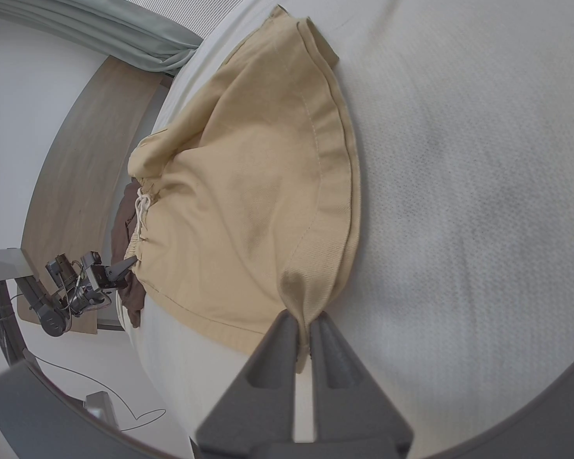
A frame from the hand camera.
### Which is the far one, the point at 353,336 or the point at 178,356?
the point at 178,356

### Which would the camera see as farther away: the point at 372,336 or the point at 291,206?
The point at 291,206 is farther.

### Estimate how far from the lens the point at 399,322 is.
It's 7.1 cm away.

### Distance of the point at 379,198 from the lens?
8.3 cm or so.

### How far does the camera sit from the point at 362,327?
It's about 8.1 cm away.

